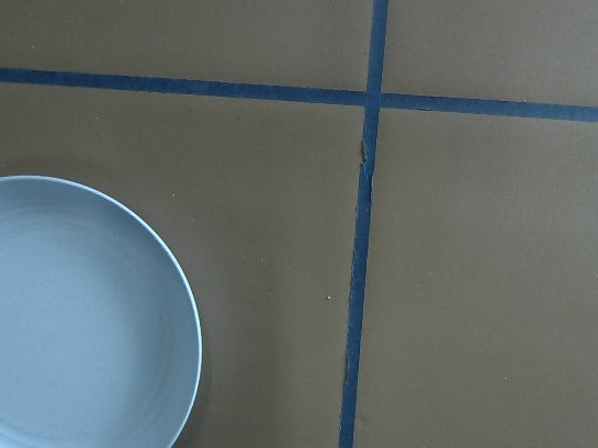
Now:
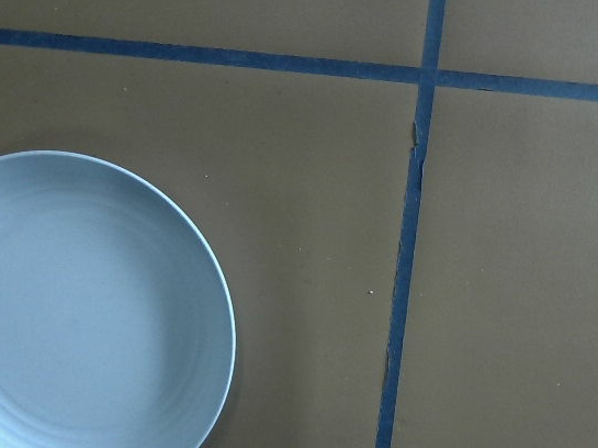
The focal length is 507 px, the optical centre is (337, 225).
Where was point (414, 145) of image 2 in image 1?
[362, 161]
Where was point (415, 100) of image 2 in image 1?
[362, 121]
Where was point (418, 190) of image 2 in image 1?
[368, 202]
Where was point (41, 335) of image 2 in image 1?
[19, 349]
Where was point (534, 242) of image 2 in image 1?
[476, 246]
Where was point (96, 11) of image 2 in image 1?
[69, 49]
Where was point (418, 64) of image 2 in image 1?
[364, 88]
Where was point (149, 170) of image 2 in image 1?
[120, 192]
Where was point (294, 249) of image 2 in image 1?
[256, 260]
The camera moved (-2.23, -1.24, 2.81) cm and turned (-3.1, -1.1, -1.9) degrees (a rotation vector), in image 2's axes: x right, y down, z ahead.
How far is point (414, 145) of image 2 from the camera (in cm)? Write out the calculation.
Same point in image 1: (362, 161)
Lens distortion: small
Corrected for the turn = (362, 161) rotated by (3.1, 1.1, 1.9) degrees = (375, 134)
Parallax in x = 375 − 414 = -39 px
Pixels from centre = 375 − 337 = 38 px
Depth = (focal length × move right − pixels from centre × move ahead) / parallax = (507 × (-2.23) − 38 × 2.81) / (-39) = (-1130.61 − 106.78) / (-39) = -1237.39 / (-39) = 31.7 cm
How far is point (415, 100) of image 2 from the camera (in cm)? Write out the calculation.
Same point in image 1: (362, 121)
Lens distortion: small
Corrected for the turn = (362, 121) rotated by (3.1, 1.1, 1.9) degrees = (376, 93)
Parallax in x = 376 − 415 = -39 px
Pixels from centre = 376 − 337 = 39 px
Depth = (focal length × move right − pixels from centre × move ahead) / parallax = (507 × (-2.23) − 39 × 2.81) / (-39) = (-1130.61 − 109.59) / (-39) = -1240.2 / (-39) = 31.8 cm
